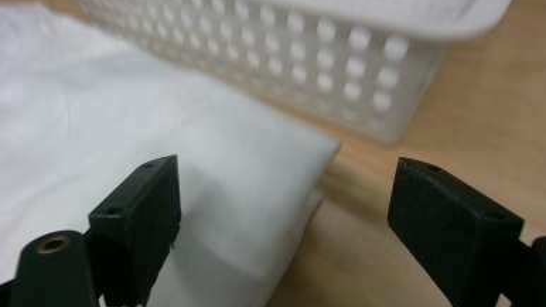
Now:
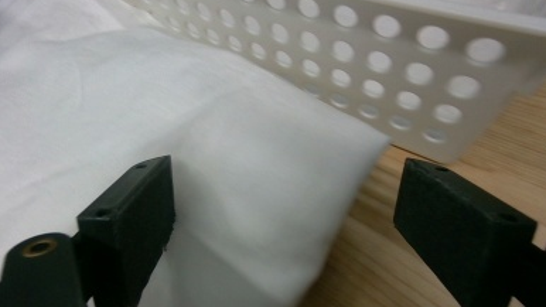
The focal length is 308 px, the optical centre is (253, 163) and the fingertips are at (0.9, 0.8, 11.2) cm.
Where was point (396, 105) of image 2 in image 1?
[343, 97]
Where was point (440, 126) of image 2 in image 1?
[379, 112]
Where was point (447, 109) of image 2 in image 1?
[381, 97]
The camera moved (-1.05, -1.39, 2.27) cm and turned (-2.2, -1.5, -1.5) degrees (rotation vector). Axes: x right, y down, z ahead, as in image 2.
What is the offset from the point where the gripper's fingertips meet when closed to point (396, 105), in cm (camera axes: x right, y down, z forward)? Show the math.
In image 1: (343, 97)
Lens distortion: small
With the camera's turn undone = (343, 97) rotated by (2.2, 1.5, 1.5) degrees = (355, 86)
Shift in x = 355 - 396 = -41 px
Pixels from centre = 355 - 253 = 102 px
Depth = (focal length * move right - pixels from centre * move ahead) / shift = (308 * (-1.05) - 102 * 2.27) / (-41) = (-323.4 - 231.54) / (-41) = -554.94 / (-41) = 13.5 cm
Right of the camera = (x - centre x) * depth / focal length = (396 - 253) * 13.5 / 308 = 6.3 cm
Down from the camera = (y - centre y) * depth / focal length = (105 - 163) * 13.5 / 308 = -2.5 cm
Offset = (right, down, depth) - fingertips = (6.3, -2.5, 13.5) - (0.9, 0.8, 11.2) = (5.4, -3.3, 2.3) cm
Would the fingertips close on that exact spot? no
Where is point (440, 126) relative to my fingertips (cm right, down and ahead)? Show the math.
In image 1: (379, 112)
Lens distortion: small
With the camera's turn undone = (379, 112) rotated by (2.2, 1.5, 1.5) degrees = (391, 103)
Shift in x = 391 - 440 = -49 px
Pixels from centre = 391 - 253 = 138 px
Depth = (focal length * move right - pixels from centre * move ahead) / shift = (308 * (-1.05) - 138 * 2.27) / (-49) = (-323.4 - 313.26) / (-49) = -636.66 / (-49) = 13.0 cm
Right of the camera = (x - centre x) * depth / focal length = (440 - 253) * 13.0 / 308 = 7.9 cm
Down from the camera = (y - centre y) * depth / focal length = (126 - 163) * 13.0 / 308 = -1.6 cm
Offset = (right, down, depth) - fingertips = (7.9, -1.6, 13.0) - (0.9, 0.8, 11.2) = (7.0, -2.4, 1.8) cm
Would the fingertips close on that exact spot? no
